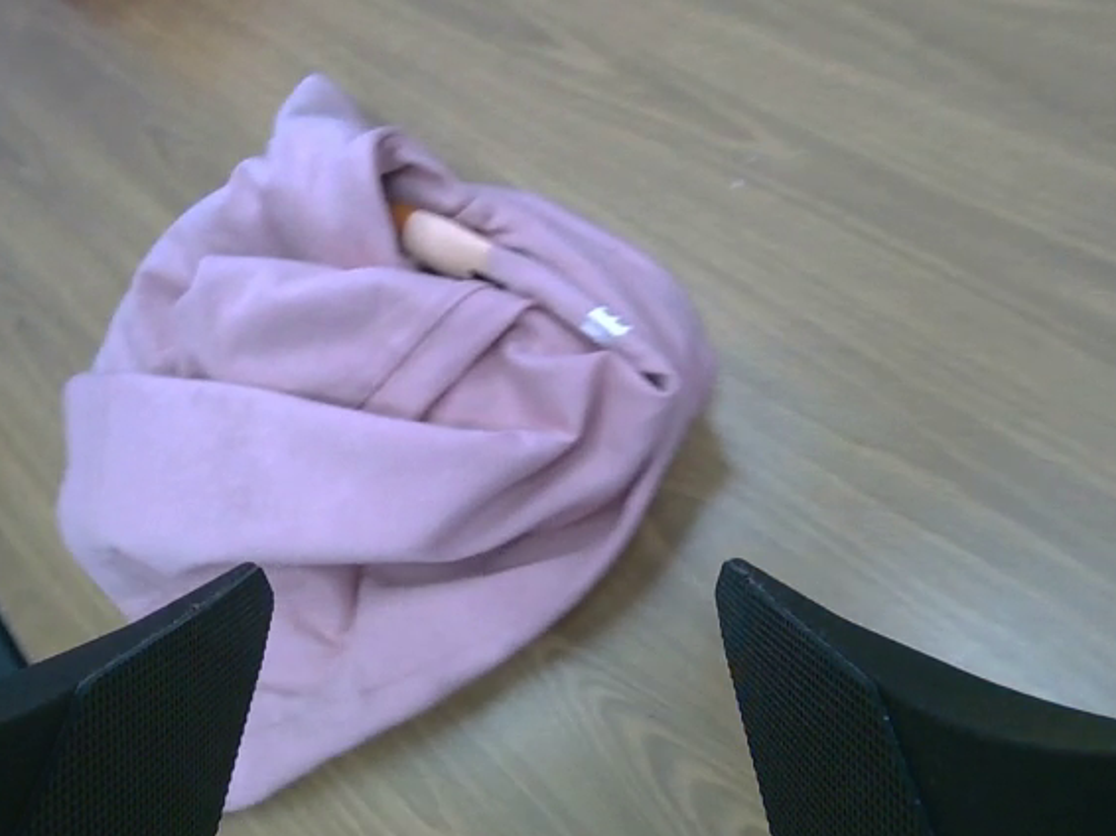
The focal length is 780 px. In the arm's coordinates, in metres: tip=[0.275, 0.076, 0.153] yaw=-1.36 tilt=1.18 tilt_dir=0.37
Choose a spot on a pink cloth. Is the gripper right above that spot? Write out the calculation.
Pink cloth: at (428, 448)
Spot straight below the gripper: (647, 634)
Offset right in the picture ≈ -0.055 m
Offset up in the picture ≈ 0.058 m
Picture right, in the arm's axes = (cos(yaw), sin(yaw)) = (cos(-1.36), sin(-1.36)) = (0.209, -0.978)
Picture up, in the arm's axes = (-sin(yaw), cos(yaw)) = (0.978, 0.209)
Move = offset right · picture right + offset up · picture up = -0.055 · (0.209, -0.978) + 0.058 · (0.978, 0.209) = (0.045, 0.066) m
New position = tip + move = (0.275, 0.076) + (0.045, 0.066) = (0.320, 0.142) m
Distance to move = √(0.045² + 0.066²) = 0.080 m
Lined up (within 0.02 m)? 0.080 ≥ 0.02, so no
